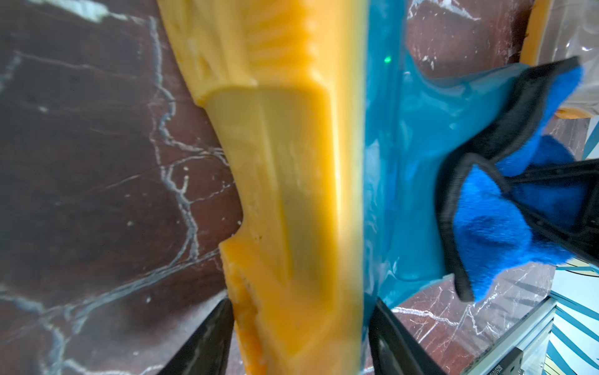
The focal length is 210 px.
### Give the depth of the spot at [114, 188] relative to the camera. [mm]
81 mm

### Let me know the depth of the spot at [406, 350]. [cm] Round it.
6 cm

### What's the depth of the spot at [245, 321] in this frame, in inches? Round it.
3 in

